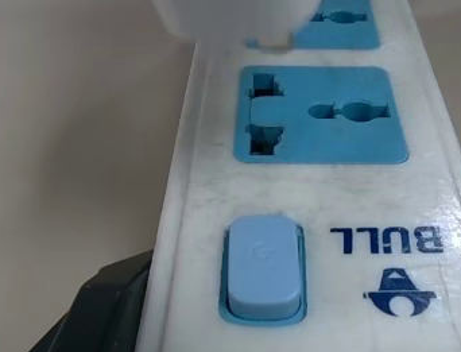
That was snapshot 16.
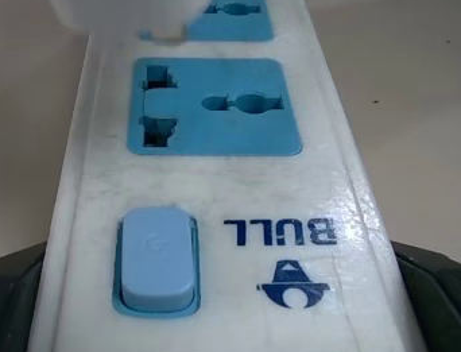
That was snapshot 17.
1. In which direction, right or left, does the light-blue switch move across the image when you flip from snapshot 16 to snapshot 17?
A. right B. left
B
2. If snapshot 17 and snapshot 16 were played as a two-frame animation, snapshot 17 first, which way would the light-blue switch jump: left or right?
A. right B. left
A
